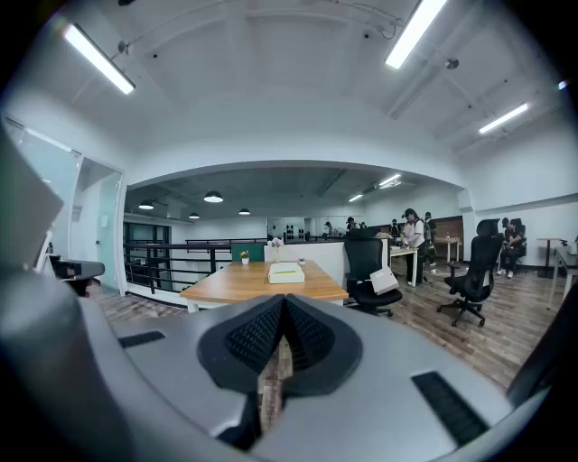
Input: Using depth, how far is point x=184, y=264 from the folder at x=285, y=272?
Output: approx. 716.5 centimetres
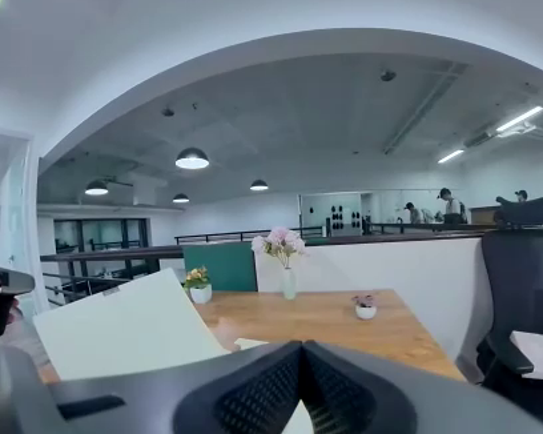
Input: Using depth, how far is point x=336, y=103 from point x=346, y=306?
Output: approx. 404.0 centimetres
